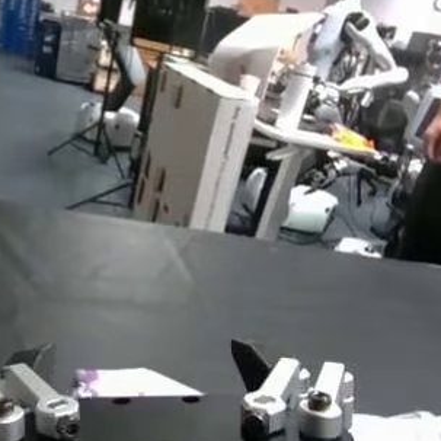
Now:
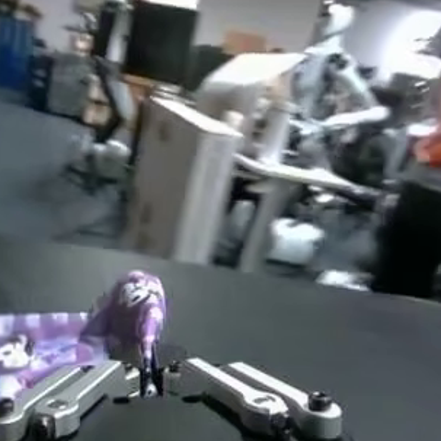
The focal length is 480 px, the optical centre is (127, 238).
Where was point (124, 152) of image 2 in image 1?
[135, 119]
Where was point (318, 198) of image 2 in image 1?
[335, 164]
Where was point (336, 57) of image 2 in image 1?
[355, 16]
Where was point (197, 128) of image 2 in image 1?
[214, 93]
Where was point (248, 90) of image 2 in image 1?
[262, 53]
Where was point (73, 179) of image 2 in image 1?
[83, 148]
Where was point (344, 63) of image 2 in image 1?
[362, 22]
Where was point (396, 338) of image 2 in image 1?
[420, 307]
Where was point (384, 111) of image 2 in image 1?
[405, 72]
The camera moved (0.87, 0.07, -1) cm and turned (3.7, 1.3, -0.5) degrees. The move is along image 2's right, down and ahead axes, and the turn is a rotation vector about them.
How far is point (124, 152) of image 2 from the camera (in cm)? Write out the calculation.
Match in image 1: (135, 119)
Lens distortion: small
With the camera's turn undone = (135, 119) rotated by (-3.7, -1.3, 0.5) degrees = (125, 151)
Shift in x = 125 - 124 = 1 px, too small to triangulate
Depth by eye ~ 370.4 cm
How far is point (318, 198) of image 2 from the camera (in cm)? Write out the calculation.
Match in image 1: (335, 164)
Lens distortion: small
With the camera's turn undone = (335, 164) rotated by (-3.7, -1.3, 0.5) degrees = (321, 198)
Shift in x = 321 - 318 = 3 px, too small to triangulate
Depth by eye ~ 222.8 cm
